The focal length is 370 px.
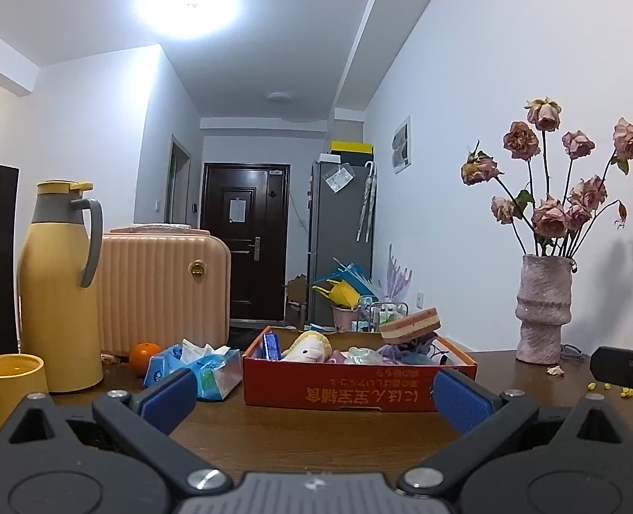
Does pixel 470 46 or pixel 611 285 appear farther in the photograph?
pixel 470 46

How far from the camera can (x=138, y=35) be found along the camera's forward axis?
2.438 meters

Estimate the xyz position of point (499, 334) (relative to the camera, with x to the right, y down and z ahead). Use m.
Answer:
(0.672, 0.279, 1.230)

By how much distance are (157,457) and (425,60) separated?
2.442 metres

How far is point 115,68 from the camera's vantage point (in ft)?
8.509

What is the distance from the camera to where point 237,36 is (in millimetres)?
2651

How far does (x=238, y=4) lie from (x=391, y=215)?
1964 mm

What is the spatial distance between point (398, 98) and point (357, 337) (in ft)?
7.849

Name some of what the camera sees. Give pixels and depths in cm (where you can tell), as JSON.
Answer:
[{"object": "blue tissue pack", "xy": [199, 371]}, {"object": "layered sponge", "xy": [411, 327], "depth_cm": 51.1}, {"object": "plush toy", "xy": [311, 347], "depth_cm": 52.7}, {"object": "yellow jug", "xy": [60, 291], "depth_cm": 42.9}, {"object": "red cardboard tray", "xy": [358, 391], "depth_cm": 47.5}, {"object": "bench", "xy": [319, 438], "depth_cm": 39.5}]

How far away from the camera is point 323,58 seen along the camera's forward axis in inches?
118.78

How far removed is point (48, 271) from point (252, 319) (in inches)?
179.44

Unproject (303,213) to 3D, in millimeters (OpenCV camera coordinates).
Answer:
(-172, -575, 4870)

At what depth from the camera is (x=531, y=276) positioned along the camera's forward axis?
712 mm

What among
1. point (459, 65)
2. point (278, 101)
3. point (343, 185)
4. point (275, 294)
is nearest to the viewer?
point (459, 65)

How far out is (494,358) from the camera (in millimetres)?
756

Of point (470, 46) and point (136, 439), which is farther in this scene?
point (470, 46)

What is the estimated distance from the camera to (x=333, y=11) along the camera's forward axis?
7.432 feet

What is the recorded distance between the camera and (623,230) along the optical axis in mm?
662
